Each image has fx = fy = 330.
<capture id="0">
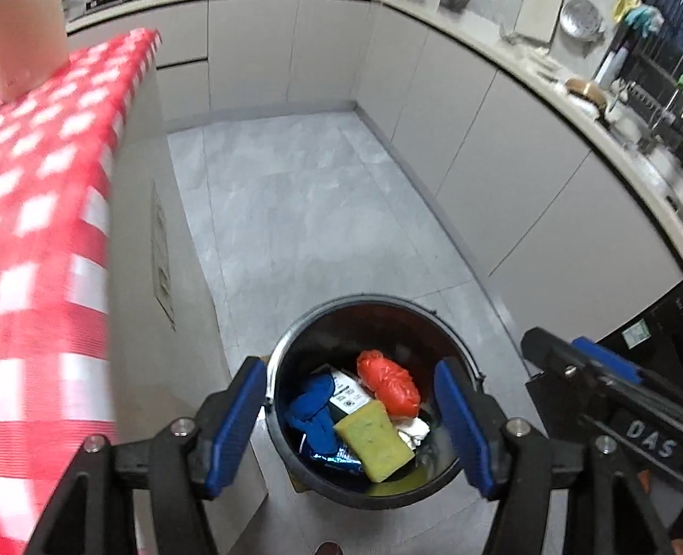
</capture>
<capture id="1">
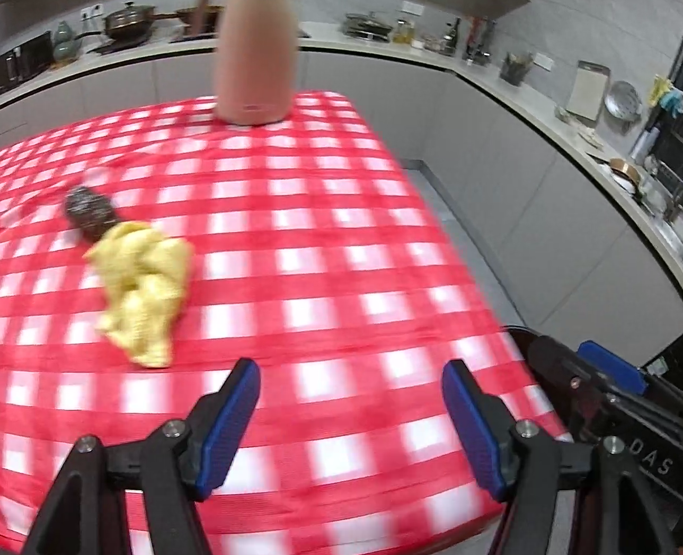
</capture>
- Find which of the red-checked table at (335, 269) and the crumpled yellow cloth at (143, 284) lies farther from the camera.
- the red-checked table
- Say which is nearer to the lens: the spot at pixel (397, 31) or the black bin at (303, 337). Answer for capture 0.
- the black bin at (303, 337)
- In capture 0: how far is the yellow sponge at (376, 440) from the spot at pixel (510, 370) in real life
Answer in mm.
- 938 mm
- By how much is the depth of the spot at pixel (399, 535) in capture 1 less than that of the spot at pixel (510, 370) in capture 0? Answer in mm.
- 965 mm
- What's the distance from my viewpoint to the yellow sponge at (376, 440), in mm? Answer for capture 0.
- 413 mm
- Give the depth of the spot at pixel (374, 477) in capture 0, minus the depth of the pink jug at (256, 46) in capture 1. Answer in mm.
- 59 mm
